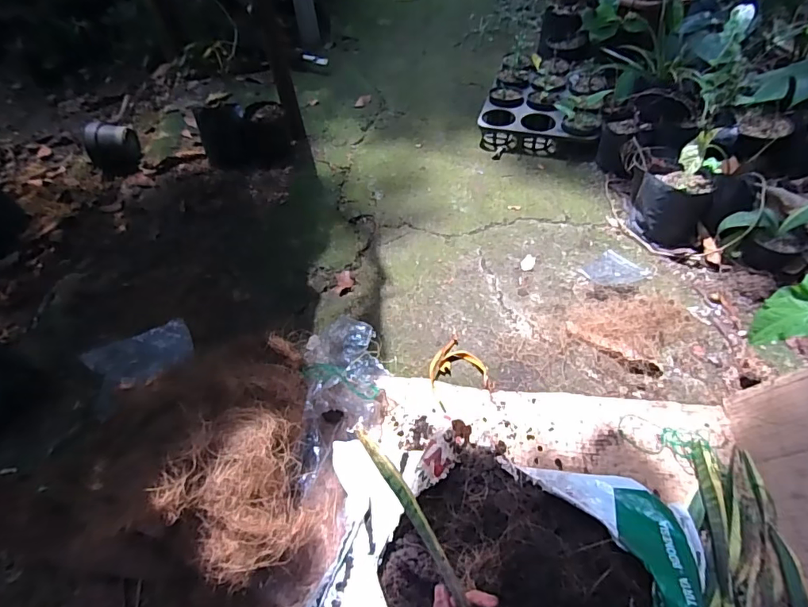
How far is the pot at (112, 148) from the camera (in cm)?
124.8
